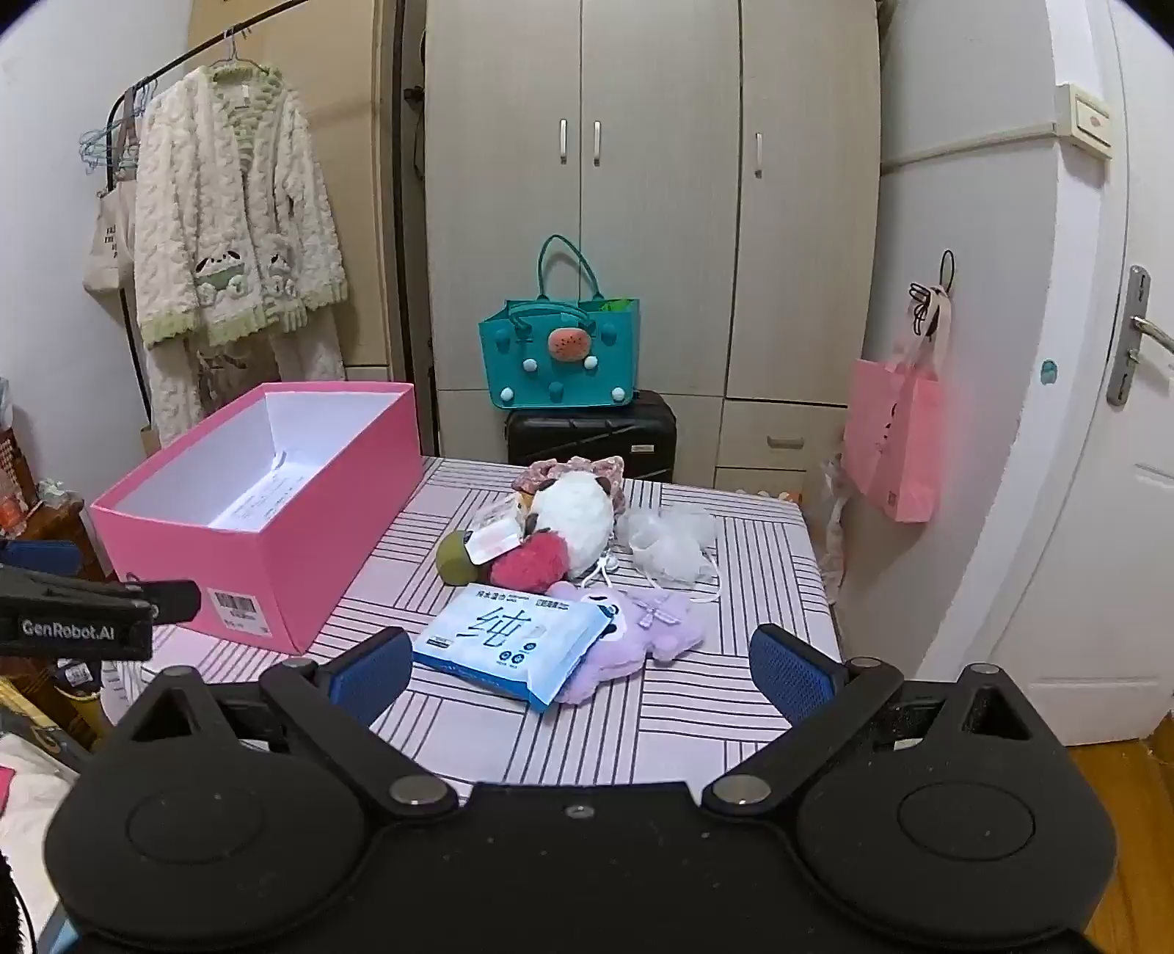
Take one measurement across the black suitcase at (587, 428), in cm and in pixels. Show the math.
True size: about 35.1 cm
Edge pixels: (507, 419), (676, 438)
Size in the image = sqrt((676 - 507)^2 + (438 - 419)^2) = 170 px
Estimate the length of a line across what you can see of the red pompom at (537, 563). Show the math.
True size: about 5.6 cm
Edge pixels: (503, 587), (566, 545)
Size in the image = sqrt((566 - 503)^2 + (587 - 545)^2) = 76 px
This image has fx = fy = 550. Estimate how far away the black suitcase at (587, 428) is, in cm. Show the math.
Distance from the camera = focal length * true size / size in the image = 550 * 35.1 / 170 = 113.6 cm
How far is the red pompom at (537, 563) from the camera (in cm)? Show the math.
Distance from the camera = focal length * true size / size in the image = 550 * 5.6 / 76 = 40.5 cm
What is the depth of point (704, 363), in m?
1.242
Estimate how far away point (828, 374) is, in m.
1.232
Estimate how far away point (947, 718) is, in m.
0.064
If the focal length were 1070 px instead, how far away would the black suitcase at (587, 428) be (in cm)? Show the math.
Distance from the camera = focal length * true size / size in the image = 1070 * 35.1 / 170 = 220.9 cm
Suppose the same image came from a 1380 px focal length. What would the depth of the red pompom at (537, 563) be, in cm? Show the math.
Distance from the camera = focal length * true size / size in the image = 1380 * 5.6 / 76 = 101.7 cm
